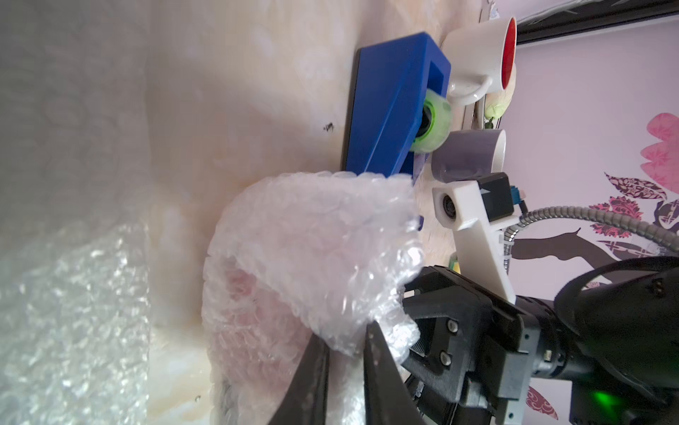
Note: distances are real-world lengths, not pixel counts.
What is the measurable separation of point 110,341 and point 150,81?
0.117 m

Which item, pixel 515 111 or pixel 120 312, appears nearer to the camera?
pixel 120 312

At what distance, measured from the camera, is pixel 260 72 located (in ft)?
0.481

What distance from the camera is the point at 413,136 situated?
191 mm

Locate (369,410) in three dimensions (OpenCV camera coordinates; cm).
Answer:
(0.8, 5.5, 6.8)

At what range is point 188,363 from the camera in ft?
0.474

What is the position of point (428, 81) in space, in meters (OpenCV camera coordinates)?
(0.077, -0.102, 0.209)

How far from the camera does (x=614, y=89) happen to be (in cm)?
54.2

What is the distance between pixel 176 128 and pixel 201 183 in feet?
0.093

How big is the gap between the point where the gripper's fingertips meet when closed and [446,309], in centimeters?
9.1

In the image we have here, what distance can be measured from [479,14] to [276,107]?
49.0 cm

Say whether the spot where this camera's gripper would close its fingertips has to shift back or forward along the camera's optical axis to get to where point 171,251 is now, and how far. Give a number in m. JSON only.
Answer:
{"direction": "forward", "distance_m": 0.032}

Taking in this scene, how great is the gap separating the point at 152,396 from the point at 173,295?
5.4cm

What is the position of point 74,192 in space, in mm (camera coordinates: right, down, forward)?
(-110, -5, 97)

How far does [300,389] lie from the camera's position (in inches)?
2.48

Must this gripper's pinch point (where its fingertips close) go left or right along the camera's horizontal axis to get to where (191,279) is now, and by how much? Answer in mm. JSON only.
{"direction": "left", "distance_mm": 87}

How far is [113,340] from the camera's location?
11.5cm

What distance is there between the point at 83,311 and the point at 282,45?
0.169 m

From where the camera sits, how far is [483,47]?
30.1cm

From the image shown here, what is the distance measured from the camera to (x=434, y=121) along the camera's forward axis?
19.6 centimetres

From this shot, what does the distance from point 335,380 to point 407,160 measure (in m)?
0.174

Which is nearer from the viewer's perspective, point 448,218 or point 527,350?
point 527,350

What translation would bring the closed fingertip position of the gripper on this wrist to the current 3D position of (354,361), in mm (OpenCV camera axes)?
(4, 1, -12)

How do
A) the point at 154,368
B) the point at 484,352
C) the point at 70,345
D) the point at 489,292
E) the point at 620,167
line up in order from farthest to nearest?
the point at 620,167, the point at 489,292, the point at 484,352, the point at 154,368, the point at 70,345

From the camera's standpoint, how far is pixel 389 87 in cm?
19.2

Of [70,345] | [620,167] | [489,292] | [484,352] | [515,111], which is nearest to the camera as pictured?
[70,345]
